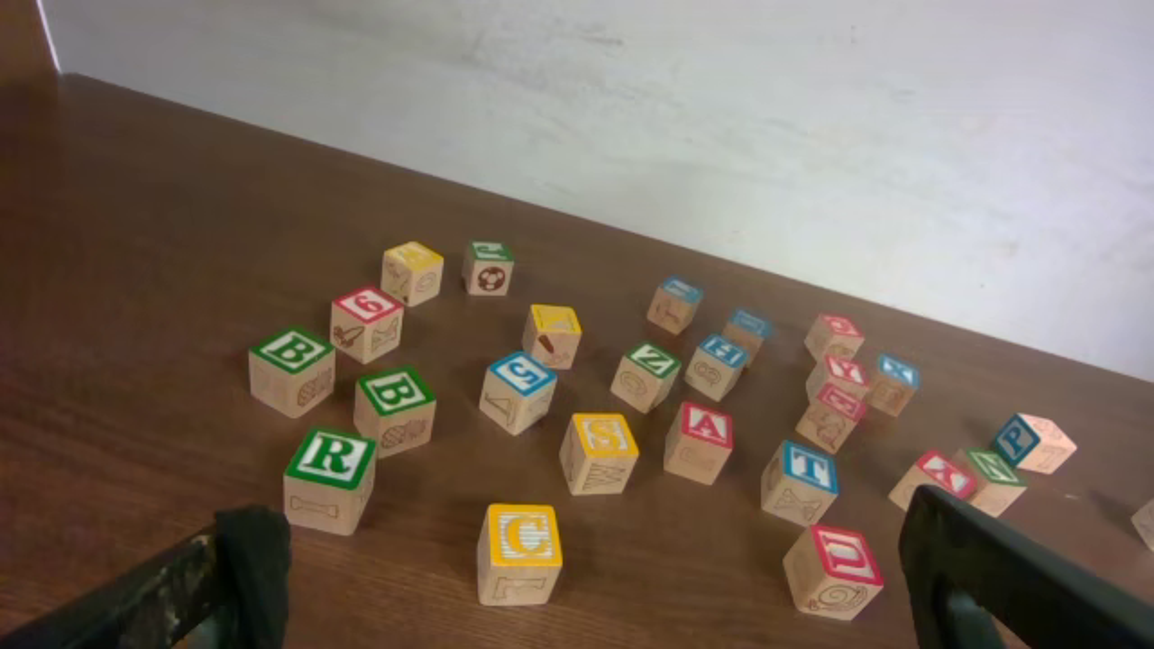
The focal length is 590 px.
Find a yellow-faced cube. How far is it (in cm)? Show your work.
Position in the image: (518, 543)
Opposite edges: (520, 505), (520, 604)
Span in pixels = 604 - 505 = 99 px
Real span ≈ 4.1 cm
Distance from the camera = focal length * real span / span in pixels = 590 * 4.1 / 99 = 24.4 cm
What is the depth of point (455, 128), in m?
0.57
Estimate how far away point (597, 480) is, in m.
0.30
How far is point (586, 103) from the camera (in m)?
0.55
